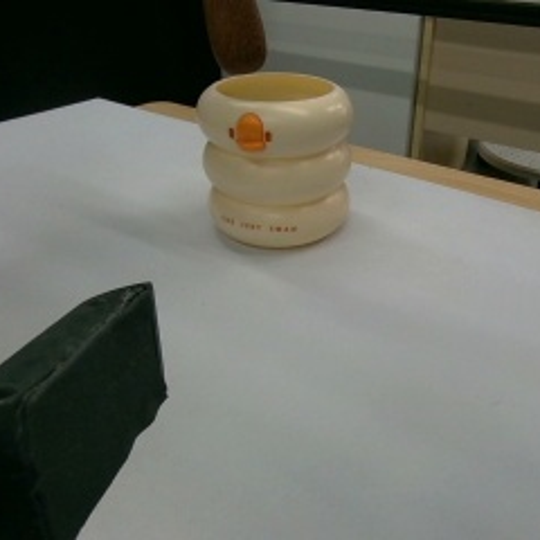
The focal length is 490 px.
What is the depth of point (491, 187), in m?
0.486
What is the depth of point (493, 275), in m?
0.322
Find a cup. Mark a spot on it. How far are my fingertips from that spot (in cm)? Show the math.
Where the fingertips would meet: pixel (381, 298), depth ≈ 11.2 cm
Cup: pixel (275, 118), depth ≈ 28.5 cm
Ahead = object depth - fingertip depth = 28.5 - 11.2 = 17.3 cm
Right of the fingertips ≈ -4.8 cm
Down from the fingertips ≈ -9.5 cm
Distance = √(ahead² + right² + down²) = √(17.3² + (-4.8)² + (-9.5)²) = 20.3 cm
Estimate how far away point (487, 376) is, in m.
0.246
